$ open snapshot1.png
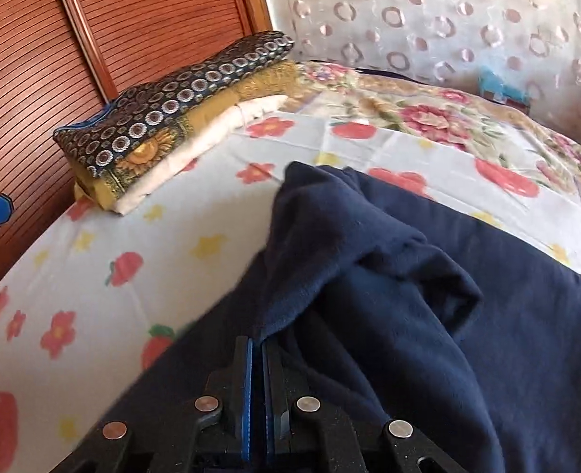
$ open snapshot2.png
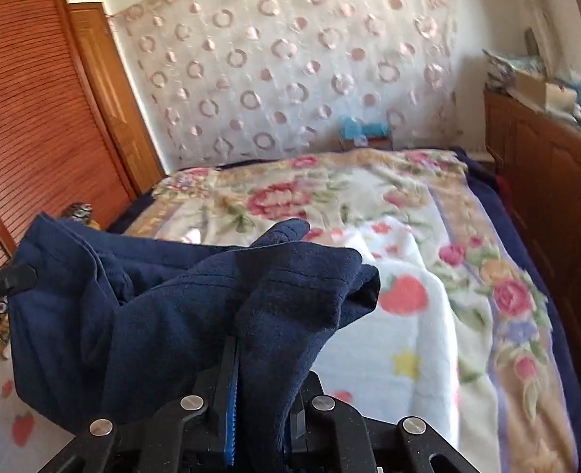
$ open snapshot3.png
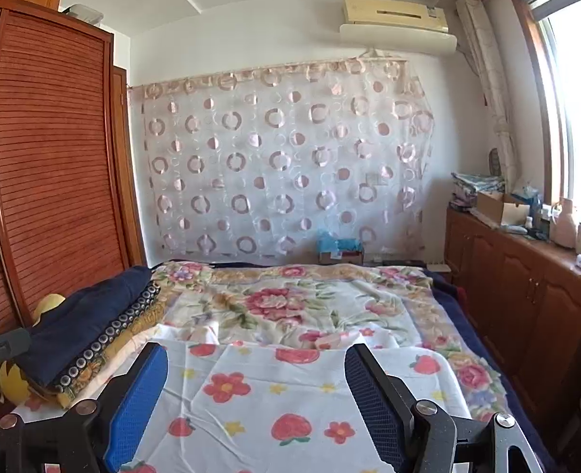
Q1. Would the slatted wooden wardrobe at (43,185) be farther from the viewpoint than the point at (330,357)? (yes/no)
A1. yes

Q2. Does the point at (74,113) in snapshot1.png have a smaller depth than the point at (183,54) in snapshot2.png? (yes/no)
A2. yes

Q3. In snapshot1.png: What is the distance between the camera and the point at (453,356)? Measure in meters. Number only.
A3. 0.102

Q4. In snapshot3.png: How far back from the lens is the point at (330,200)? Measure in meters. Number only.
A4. 2.099

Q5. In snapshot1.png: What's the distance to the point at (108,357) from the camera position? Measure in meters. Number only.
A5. 0.164

